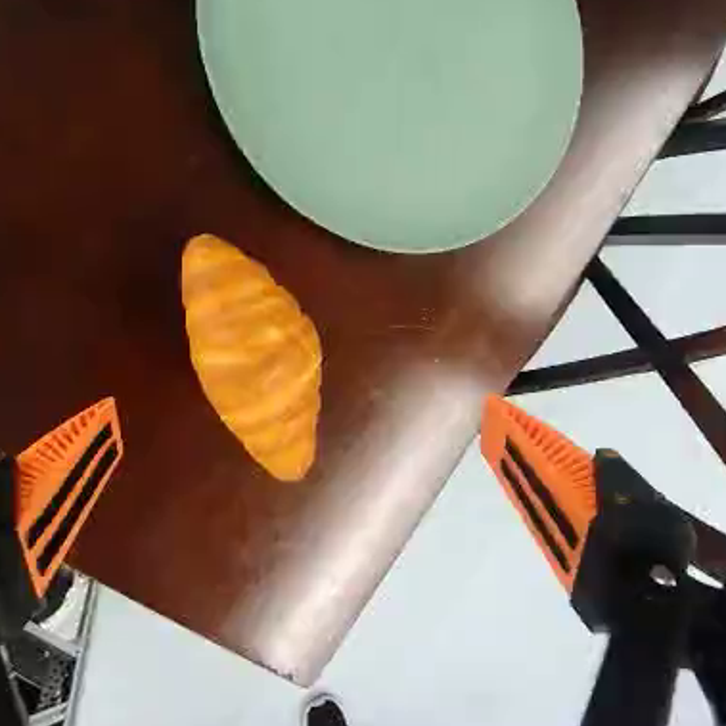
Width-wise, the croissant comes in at 6cm.
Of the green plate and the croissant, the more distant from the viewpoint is the green plate.
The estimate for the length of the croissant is 14cm.
